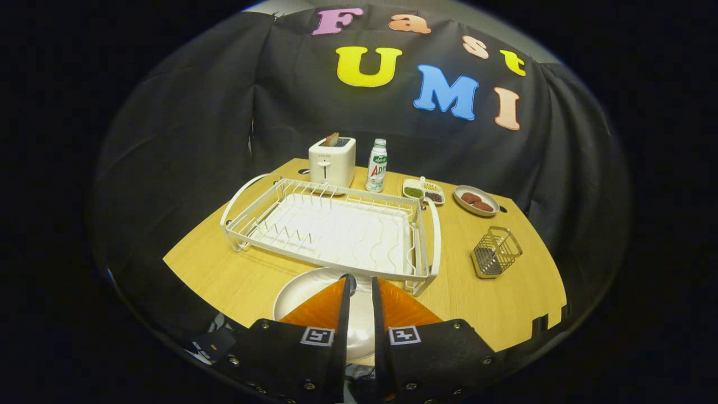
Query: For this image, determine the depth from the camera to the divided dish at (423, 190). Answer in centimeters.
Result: Approximately 62 cm
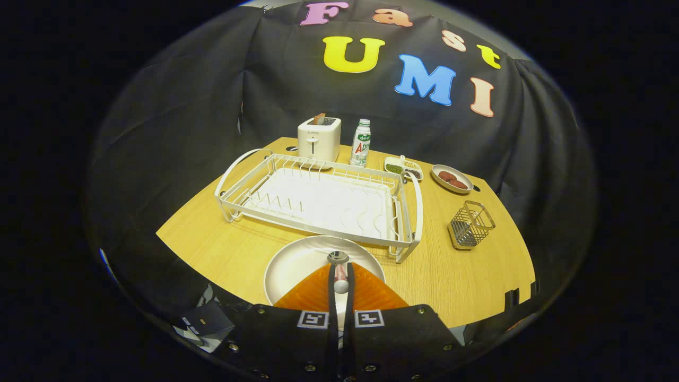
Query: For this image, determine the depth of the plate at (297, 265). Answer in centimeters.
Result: Approximately 26 cm
